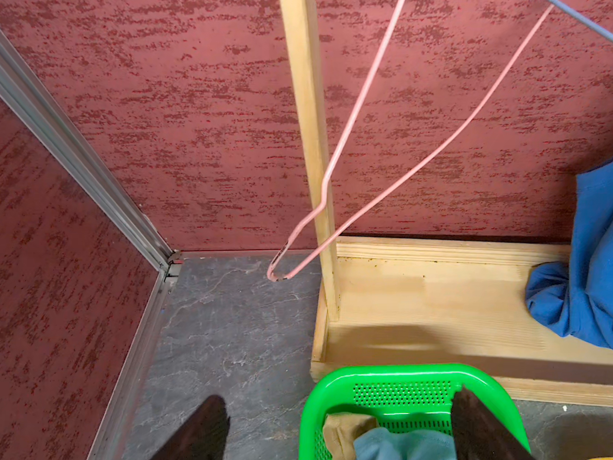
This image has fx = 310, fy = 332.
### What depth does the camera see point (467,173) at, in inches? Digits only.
18.6

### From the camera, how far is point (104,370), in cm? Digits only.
57.0

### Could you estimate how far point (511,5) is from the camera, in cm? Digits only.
29.9

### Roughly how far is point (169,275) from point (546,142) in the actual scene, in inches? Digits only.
28.5

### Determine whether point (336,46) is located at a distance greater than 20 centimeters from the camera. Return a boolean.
true

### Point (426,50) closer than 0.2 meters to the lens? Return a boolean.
false

